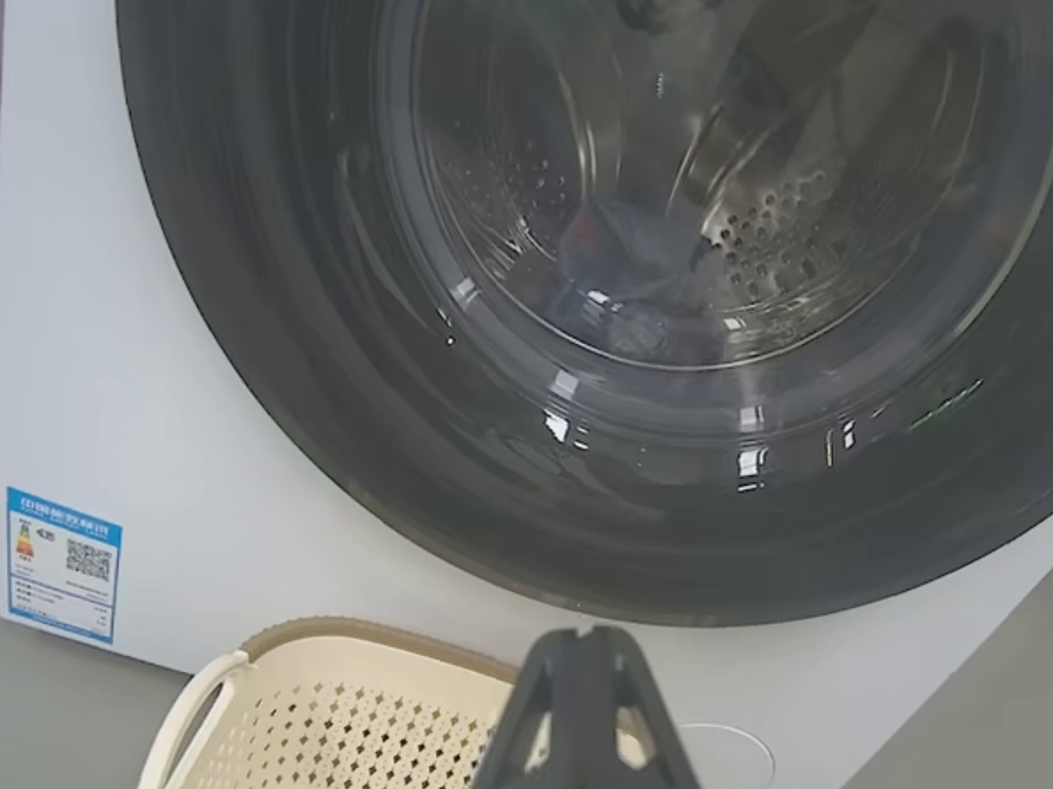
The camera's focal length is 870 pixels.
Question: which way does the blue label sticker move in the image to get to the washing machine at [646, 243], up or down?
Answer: up

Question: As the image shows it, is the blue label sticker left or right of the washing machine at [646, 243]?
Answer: left

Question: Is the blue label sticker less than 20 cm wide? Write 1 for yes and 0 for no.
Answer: 1

